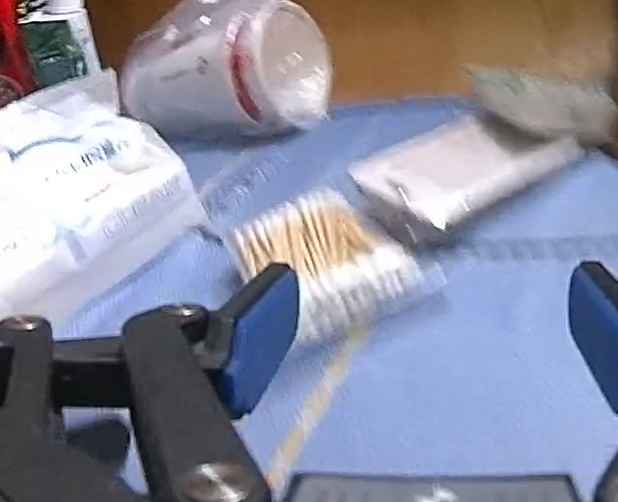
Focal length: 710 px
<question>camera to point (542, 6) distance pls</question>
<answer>Measured from the camera, point (542, 6) is 46.2 cm away.</answer>
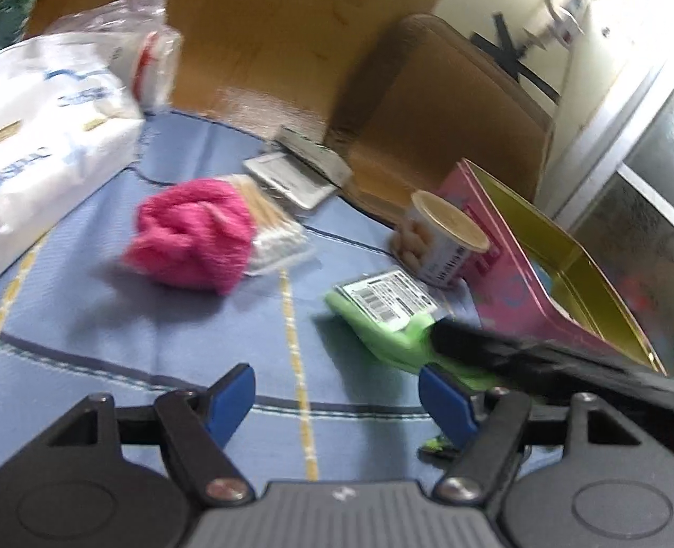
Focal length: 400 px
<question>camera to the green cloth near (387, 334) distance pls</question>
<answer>Measured from the camera, the green cloth near (387, 334) is 23.0 cm away.</answer>
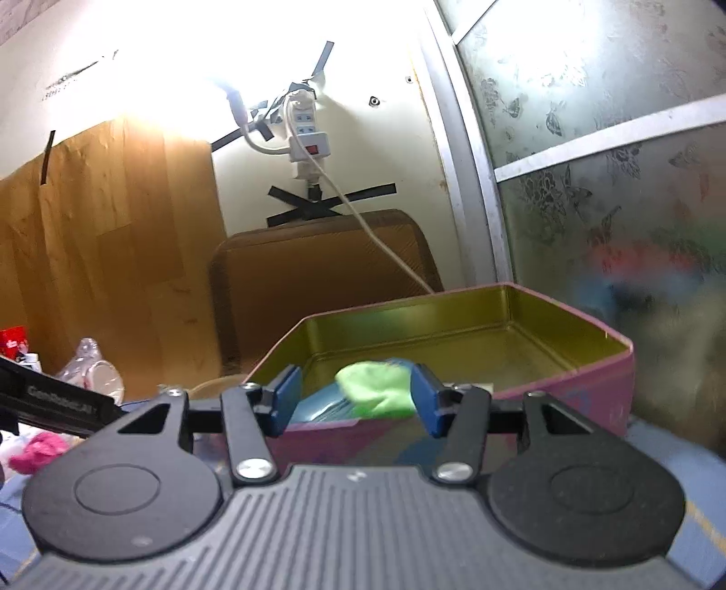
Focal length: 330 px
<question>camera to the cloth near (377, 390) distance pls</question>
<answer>Measured from the camera, the cloth near (377, 390) is 28.0 cm away.</answer>
